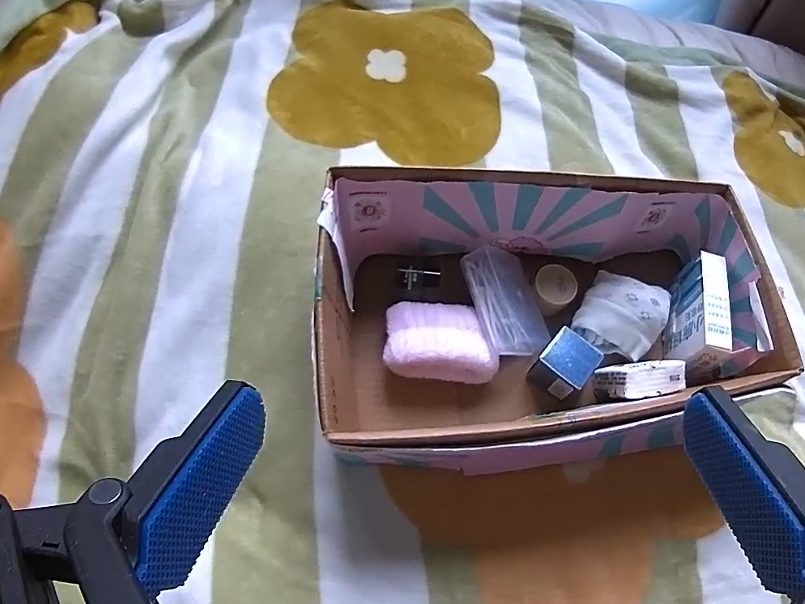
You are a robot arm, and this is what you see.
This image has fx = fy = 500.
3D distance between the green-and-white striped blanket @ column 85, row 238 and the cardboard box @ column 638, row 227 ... 47.9 cm
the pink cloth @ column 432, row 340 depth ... 35.1 cm
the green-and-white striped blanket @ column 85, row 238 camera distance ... 33.8 cm
